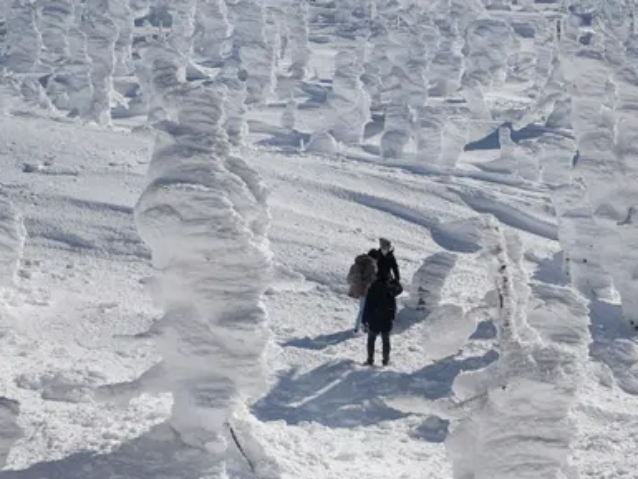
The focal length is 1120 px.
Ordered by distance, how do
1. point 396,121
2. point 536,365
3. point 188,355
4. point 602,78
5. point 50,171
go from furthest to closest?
point 396,121 > point 50,171 > point 602,78 > point 188,355 > point 536,365

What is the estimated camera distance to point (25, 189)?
25.3m

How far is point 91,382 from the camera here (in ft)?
50.4

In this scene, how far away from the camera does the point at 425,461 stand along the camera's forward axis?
14.7 metres

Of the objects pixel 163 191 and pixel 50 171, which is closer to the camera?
pixel 163 191

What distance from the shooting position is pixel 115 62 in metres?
53.4

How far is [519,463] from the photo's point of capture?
1005 cm

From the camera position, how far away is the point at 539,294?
18.5 metres

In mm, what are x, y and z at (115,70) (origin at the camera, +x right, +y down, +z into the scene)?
(-9186, -7720, 54678)

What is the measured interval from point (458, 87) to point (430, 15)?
1778 cm

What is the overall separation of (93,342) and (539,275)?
33.8 feet

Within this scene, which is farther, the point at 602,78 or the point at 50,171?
the point at 50,171

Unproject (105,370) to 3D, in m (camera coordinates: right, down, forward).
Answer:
(-2.92, 1.84, 16.14)

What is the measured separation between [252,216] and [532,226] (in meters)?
15.2

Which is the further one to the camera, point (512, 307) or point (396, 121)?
point (396, 121)

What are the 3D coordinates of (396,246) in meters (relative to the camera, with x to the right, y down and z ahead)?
(1.71, 0.15, 24.54)

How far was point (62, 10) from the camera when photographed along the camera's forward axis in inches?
2787

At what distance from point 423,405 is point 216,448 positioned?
10.5 feet

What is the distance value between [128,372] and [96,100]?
35.2 meters

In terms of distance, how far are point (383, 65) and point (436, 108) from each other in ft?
44.8

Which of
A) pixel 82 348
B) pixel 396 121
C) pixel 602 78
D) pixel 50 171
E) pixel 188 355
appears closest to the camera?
pixel 188 355

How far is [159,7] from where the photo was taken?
76.3 meters

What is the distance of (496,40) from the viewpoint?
6442cm
